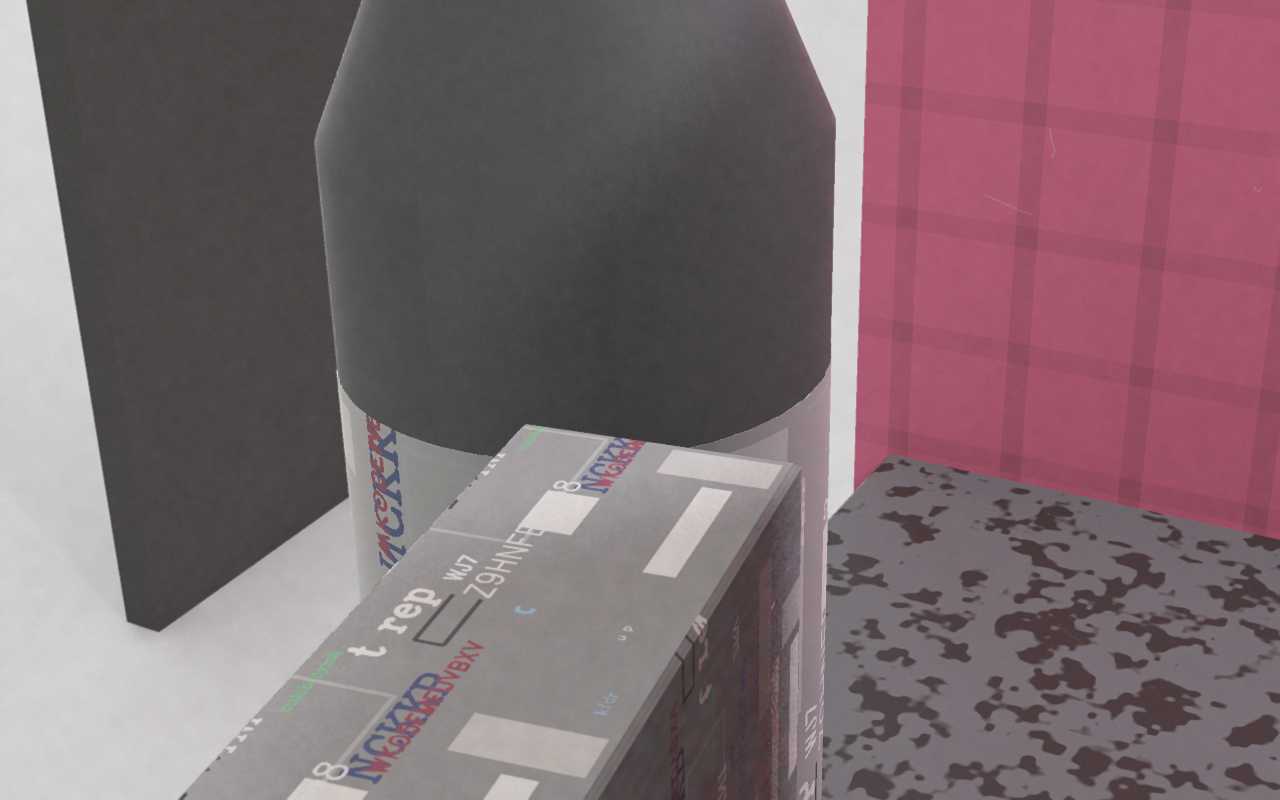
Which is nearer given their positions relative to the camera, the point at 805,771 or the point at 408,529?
the point at 408,529

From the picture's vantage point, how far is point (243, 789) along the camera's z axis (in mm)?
166

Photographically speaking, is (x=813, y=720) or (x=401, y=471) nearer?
(x=401, y=471)

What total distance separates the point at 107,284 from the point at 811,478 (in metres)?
1.67

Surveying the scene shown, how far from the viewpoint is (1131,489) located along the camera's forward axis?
21.74 inches

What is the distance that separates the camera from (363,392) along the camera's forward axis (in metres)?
0.28

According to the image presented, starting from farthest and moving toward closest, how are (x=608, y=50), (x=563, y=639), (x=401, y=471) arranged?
(x=401, y=471) → (x=608, y=50) → (x=563, y=639)

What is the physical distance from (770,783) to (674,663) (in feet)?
0.16

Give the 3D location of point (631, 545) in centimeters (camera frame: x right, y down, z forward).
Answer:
(-0.1, 1.5, 20.2)

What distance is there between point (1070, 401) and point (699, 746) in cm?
37.8

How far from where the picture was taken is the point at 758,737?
0.709 feet

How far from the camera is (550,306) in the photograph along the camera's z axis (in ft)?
0.83

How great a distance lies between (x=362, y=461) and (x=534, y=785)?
0.410ft

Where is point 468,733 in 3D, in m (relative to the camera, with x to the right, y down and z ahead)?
(-0.015, 0.030, 0.172)

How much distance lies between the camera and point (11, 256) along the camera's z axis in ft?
9.98

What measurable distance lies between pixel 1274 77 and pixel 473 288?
0.994 ft

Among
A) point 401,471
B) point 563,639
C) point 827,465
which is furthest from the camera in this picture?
point 827,465

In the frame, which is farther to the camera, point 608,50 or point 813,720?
point 813,720

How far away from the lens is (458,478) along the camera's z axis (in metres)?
0.27

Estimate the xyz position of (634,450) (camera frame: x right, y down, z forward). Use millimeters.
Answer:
(-1, 6, 222)

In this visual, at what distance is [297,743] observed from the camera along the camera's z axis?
172 mm

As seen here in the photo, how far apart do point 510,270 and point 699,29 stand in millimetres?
40

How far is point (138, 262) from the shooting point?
1892 mm
